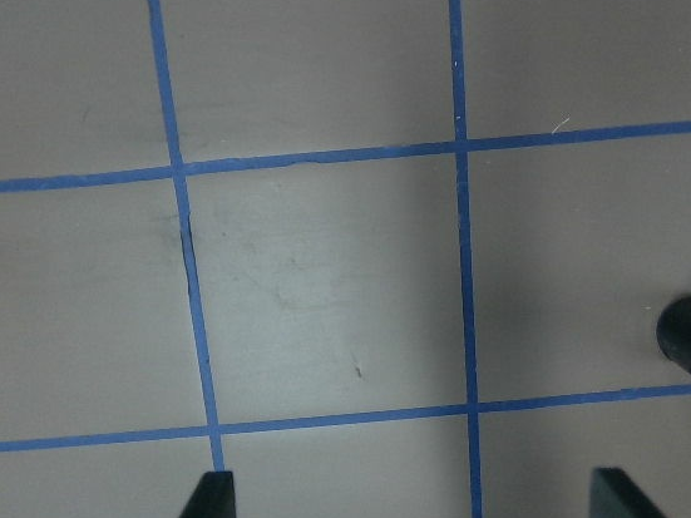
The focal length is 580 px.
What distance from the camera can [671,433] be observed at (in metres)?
0.53

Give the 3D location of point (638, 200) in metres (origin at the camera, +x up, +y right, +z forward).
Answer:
(0.051, 0.255, 0.496)

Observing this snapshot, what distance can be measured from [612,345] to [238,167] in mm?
369

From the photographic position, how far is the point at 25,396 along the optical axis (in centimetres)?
53.5

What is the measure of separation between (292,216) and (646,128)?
31.0 cm

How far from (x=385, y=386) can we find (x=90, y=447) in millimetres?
280

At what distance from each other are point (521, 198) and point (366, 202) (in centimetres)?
13.3

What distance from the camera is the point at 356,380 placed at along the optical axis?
20.81 inches

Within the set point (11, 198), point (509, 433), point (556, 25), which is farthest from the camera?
point (509, 433)

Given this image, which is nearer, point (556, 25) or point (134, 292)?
point (556, 25)

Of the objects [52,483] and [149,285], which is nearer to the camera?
[149,285]

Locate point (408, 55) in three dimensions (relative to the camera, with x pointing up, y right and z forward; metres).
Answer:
(0.167, 0.052, 0.478)

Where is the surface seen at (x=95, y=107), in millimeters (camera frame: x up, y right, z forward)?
(125, -206, 489)

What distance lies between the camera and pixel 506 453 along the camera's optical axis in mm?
539

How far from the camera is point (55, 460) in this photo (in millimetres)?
546

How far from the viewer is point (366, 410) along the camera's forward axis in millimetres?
533

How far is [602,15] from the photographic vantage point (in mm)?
470

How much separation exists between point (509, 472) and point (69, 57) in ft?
1.75

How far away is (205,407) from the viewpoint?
535mm

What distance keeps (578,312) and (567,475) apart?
0.529ft

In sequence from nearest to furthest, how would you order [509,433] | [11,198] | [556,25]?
[556,25] < [11,198] < [509,433]

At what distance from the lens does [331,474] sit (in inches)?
21.46

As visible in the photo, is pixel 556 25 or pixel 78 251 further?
pixel 78 251
